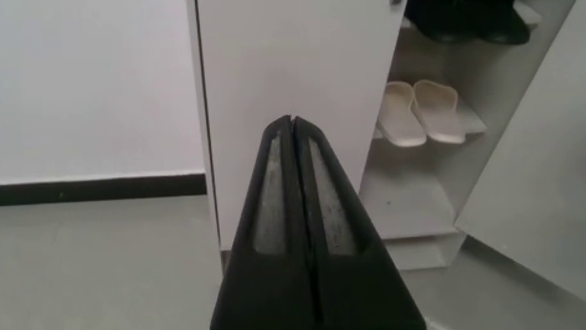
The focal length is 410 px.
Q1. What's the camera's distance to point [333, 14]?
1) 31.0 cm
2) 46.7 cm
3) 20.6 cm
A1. 2

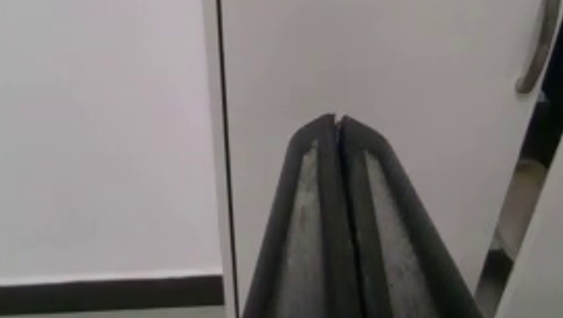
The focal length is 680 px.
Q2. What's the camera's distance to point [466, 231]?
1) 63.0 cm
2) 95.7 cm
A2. 1

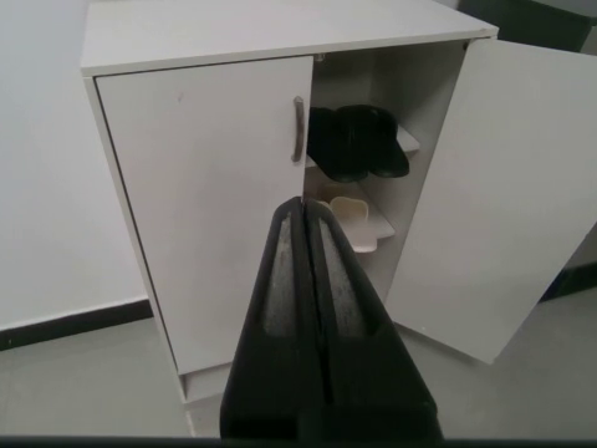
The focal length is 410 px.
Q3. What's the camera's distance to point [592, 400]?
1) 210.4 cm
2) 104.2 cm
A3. 2

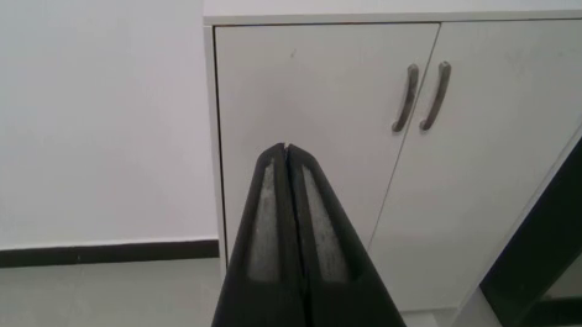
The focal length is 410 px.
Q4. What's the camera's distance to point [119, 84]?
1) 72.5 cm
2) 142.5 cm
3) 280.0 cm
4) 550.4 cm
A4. 1

